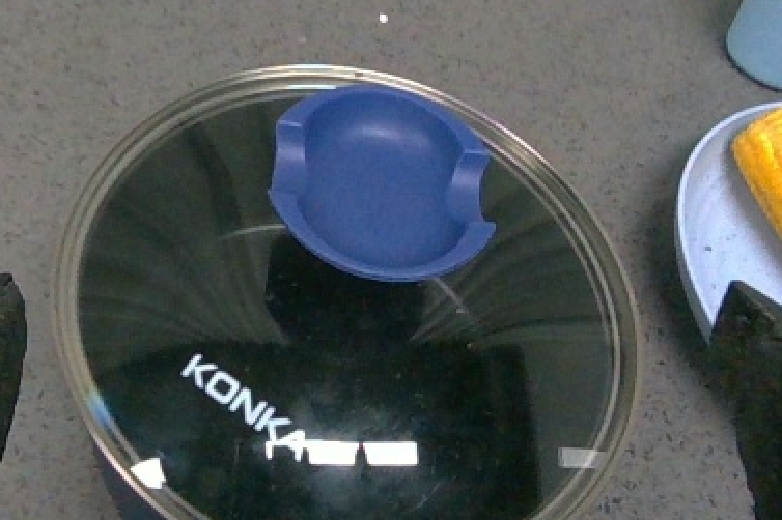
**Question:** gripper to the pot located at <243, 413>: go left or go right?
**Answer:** Left for the pot located at <243, 413>.

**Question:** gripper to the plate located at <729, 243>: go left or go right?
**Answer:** Right for the plate located at <729, 243>.

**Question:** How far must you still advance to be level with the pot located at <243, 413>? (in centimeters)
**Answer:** Approximately 7.4cm.

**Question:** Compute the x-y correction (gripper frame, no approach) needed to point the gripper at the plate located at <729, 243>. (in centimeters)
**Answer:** You'd move 19.5cm right and 15.7cm down.

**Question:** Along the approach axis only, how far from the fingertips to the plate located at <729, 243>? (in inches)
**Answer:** Roughly 9.1in ahead of the tips.

